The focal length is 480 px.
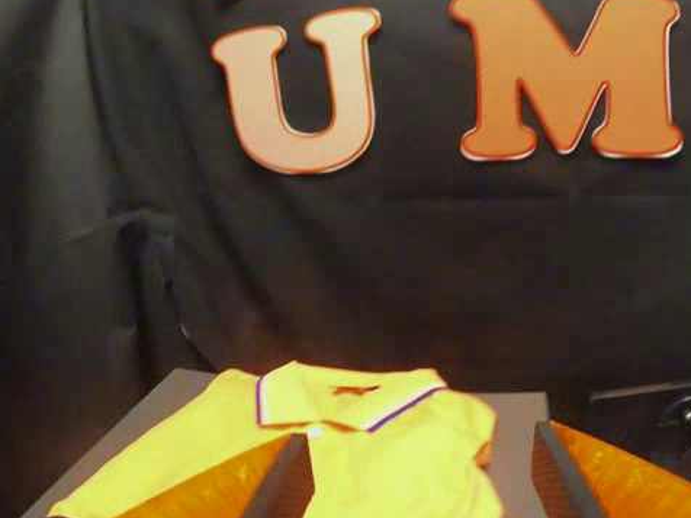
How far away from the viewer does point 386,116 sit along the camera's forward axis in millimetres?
726

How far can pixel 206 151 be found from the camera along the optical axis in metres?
0.857

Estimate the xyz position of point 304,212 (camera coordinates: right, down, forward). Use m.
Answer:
(-0.076, -0.094, 0.847)

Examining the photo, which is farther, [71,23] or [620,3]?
[71,23]

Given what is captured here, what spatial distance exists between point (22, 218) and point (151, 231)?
0.934 ft

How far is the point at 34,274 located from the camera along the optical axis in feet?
2.431

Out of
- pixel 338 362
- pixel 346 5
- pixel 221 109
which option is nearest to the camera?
pixel 346 5

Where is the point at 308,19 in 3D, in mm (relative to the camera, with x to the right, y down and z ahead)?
(-77, -457, 706)

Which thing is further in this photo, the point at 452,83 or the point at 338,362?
the point at 338,362

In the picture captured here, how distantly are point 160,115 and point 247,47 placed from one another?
0.774 feet

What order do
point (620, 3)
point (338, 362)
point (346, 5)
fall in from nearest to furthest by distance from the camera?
1. point (620, 3)
2. point (346, 5)
3. point (338, 362)

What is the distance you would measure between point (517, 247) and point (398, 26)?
0.457 m

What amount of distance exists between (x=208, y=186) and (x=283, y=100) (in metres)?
0.242

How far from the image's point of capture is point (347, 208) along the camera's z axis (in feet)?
2.672

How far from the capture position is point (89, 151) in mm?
814

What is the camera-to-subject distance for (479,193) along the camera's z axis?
72.7 centimetres

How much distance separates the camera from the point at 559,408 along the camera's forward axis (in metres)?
0.843

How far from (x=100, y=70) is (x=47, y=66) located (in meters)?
0.122

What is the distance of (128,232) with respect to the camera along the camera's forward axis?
903 mm

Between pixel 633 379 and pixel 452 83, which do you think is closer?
pixel 452 83

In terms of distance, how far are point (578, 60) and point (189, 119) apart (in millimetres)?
690

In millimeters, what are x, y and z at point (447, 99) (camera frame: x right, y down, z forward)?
(151, -283, 682)

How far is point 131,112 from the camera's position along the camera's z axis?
2.761 feet
